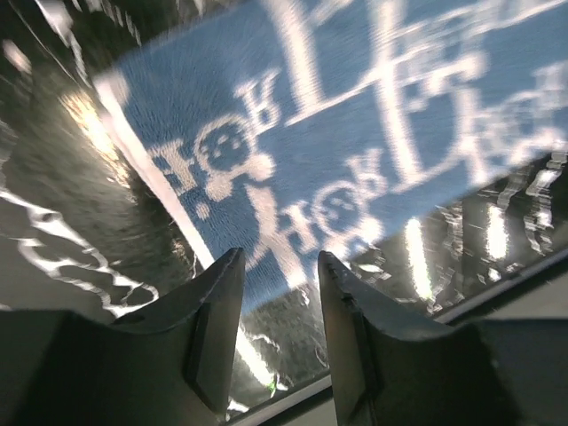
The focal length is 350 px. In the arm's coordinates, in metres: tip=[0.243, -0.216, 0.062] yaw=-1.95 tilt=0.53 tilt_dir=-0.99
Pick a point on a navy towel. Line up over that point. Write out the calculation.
Navy towel: at (293, 128)
Spot straight below the gripper: (266, 237)
Gap right in the image ≈ 0.013 m
Gap up in the image ≈ 0.051 m
Image right, in the arm's axes = (cos(yaw), sin(yaw)) = (cos(-1.95), sin(-1.95)) = (-0.370, -0.929)
Image up, in the arm's axes = (-sin(yaw), cos(yaw)) = (0.929, -0.370)
Move = gap right × image right + gap up × image up = 0.013 × (-0.370, -0.929) + 0.051 × (0.929, -0.370) = (0.043, -0.031) m
Target = tip + move = (0.243, -0.216) + (0.043, -0.031) = (0.286, -0.247) m
Length of the move = √(0.043² + (-0.031)²) = 0.053 m
Lined up to begin with (within 0.02 m)? 0.053 ≥ 0.02, so no
